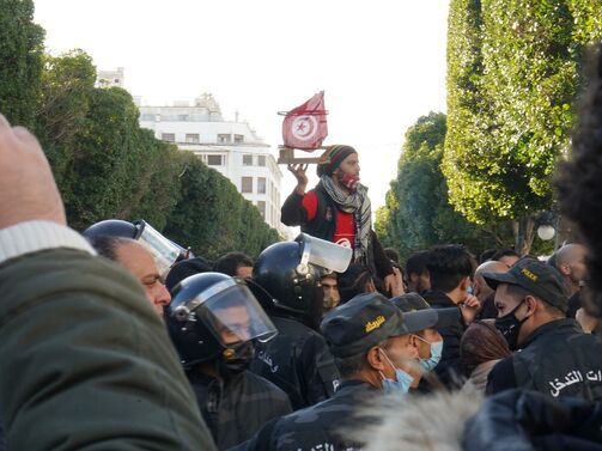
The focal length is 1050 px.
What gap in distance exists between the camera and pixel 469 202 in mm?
33602

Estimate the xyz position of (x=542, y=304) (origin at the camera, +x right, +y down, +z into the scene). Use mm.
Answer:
(1337, 437, 5768)

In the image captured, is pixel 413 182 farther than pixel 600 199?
Yes

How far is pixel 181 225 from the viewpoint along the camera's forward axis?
68.1 metres

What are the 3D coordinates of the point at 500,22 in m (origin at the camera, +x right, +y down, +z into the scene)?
(4.66, -4.74, 24.33)

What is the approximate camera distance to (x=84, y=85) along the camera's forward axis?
38.9 m

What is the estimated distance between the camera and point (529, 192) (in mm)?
30051

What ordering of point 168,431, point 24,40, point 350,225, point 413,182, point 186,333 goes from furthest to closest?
1. point 413,182
2. point 24,40
3. point 350,225
4. point 186,333
5. point 168,431

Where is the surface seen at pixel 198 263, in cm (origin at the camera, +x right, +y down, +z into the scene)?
(-79, 29, 807)

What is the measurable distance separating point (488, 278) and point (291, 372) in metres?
1.42

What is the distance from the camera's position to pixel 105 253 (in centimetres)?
454

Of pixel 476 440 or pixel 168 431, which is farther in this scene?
pixel 168 431

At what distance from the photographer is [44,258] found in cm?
126

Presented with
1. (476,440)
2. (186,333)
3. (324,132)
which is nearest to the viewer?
(476,440)

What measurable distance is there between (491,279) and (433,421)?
207 inches

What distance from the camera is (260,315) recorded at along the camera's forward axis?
15.9ft

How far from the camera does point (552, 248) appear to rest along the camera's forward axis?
130 feet

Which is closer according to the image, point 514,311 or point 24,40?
point 514,311

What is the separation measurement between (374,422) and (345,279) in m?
6.54

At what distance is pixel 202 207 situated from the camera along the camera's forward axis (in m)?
70.9

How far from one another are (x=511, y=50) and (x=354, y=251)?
16.1 m

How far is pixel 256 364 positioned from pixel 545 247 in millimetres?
37728

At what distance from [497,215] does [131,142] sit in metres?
19.1
